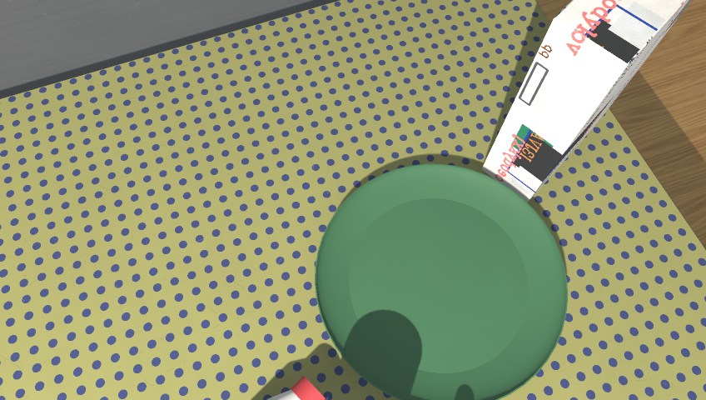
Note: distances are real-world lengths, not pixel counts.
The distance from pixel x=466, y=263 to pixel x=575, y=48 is 20 centimeters.
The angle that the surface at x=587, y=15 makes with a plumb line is 90 deg.
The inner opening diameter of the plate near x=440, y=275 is 20 centimeters.
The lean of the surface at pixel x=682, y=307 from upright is 90 deg.
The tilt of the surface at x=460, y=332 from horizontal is 0 deg.
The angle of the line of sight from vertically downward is 24 deg.
